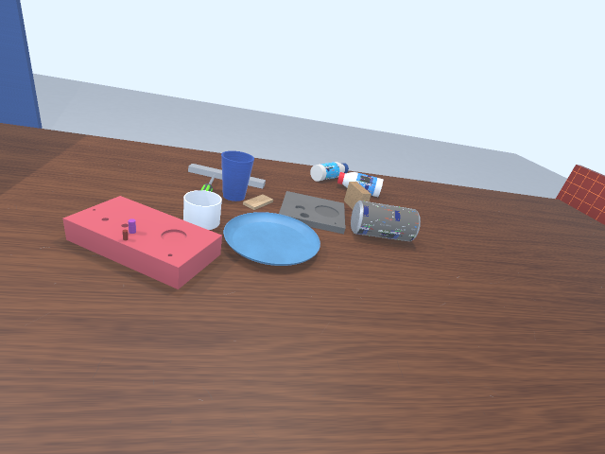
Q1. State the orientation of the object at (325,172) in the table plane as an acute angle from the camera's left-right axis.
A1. 45 degrees.

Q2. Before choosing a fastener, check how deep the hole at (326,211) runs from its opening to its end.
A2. 3 mm.

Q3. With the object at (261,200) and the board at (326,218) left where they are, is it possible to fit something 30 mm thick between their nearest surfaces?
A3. No.

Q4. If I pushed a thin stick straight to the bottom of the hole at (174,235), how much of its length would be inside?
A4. 4 mm.

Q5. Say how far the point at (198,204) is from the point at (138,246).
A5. 185 mm.

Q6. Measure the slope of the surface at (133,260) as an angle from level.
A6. 90 degrees.

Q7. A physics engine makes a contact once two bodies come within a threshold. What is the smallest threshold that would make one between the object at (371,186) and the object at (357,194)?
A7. 52 mm.

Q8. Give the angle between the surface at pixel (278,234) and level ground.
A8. 0 degrees.

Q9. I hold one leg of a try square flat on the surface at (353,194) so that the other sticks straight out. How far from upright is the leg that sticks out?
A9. 90 degrees.

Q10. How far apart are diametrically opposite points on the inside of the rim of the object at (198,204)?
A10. 60 mm.

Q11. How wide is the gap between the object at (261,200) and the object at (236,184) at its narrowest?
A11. 13 mm.

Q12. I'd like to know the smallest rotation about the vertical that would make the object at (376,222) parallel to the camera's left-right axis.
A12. 3 degrees.

